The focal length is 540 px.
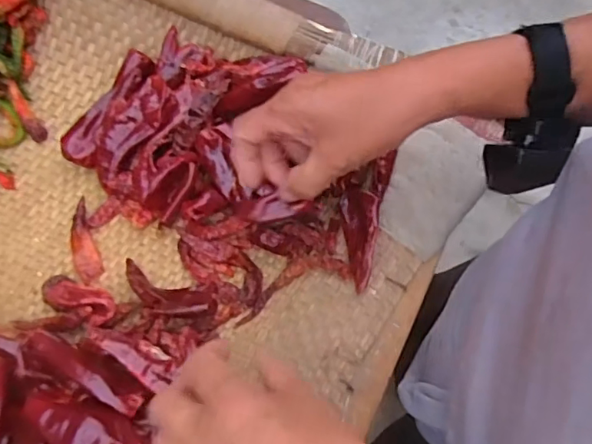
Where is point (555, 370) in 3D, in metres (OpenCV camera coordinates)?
(0.102, 0.059, 0.211)

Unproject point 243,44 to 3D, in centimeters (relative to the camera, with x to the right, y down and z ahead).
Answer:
(-4.8, -16.2, 49.5)

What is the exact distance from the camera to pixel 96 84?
1.722ft

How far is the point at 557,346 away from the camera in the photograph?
8.49 inches

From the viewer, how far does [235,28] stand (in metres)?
0.48

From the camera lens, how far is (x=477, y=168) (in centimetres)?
46.3

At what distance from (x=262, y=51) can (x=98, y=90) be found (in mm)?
165

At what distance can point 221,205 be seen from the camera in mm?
461

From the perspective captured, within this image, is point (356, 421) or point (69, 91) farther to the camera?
point (69, 91)

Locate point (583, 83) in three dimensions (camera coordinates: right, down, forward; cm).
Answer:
(17.3, -8.3, 32.1)

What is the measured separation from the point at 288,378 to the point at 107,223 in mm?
249

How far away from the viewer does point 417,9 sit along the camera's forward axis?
1.73 m

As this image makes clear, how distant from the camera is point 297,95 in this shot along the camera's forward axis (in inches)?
13.19

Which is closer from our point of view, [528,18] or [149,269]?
[149,269]

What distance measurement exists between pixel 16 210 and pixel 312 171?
0.928 ft

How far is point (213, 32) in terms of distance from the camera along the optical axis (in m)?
0.49

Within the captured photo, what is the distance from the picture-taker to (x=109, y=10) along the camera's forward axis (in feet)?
1.67

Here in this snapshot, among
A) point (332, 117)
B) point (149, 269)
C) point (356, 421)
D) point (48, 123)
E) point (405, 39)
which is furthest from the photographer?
point (405, 39)

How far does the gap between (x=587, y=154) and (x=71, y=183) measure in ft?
1.35

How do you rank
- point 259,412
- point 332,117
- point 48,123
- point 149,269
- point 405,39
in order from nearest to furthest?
point 259,412
point 332,117
point 149,269
point 48,123
point 405,39

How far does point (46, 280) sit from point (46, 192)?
0.09 meters

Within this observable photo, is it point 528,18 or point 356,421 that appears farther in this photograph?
point 528,18

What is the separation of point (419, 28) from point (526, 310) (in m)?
1.59
